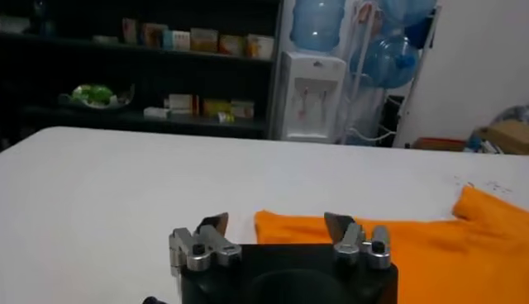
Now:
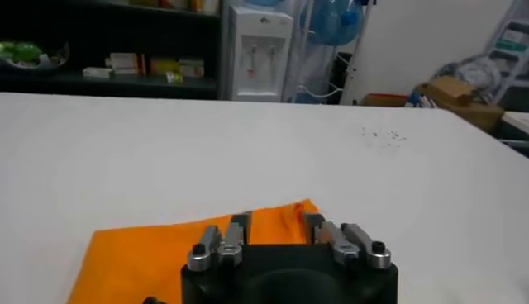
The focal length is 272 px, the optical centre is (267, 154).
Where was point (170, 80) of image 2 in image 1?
[222, 120]
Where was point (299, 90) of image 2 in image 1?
[349, 132]
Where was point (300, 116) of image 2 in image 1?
[377, 160]
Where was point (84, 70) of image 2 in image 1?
[145, 110]
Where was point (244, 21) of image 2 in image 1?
[297, 66]
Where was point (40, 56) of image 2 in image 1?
[111, 97]
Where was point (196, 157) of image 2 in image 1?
[276, 202]
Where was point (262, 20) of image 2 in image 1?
[315, 64]
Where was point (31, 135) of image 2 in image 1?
[111, 171]
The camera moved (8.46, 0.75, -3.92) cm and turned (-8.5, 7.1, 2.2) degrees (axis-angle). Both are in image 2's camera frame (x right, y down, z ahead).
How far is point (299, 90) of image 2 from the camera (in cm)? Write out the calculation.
In image 1: (349, 132)
Lens distortion: small
With the camera's turn undone = (349, 132) rotated by (8.5, -7.1, -2.2) degrees = (313, 89)
Shift in x = 313 − 299 = 14 px
Pixels from centre = 313 − 267 = 46 px
Depth = (focal length × move right − pixels from centre × move ahead) / shift = (272 × 8.46 − 46 × (-3.92)) / 14 = (2301.12 − (-180.32)) / 14 = 2481.44 / 14 = 177.2 cm
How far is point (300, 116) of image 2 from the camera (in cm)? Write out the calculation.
In image 1: (377, 160)
Lens distortion: small
With the camera's turn undone = (377, 160) rotated by (8.5, -7.1, -2.2) degrees = (340, 117)
Shift in x = 340 − 300 = 40 px
Pixels from centre = 340 − 267 = 73 px
Depth = (focal length × move right − pixels from centre × move ahead) / shift = (272 × 8.46 − 73 × (-3.92)) / 40 = (2301.12 − (-286.16)) / 40 = 2587.28 / 40 = 64.7 cm
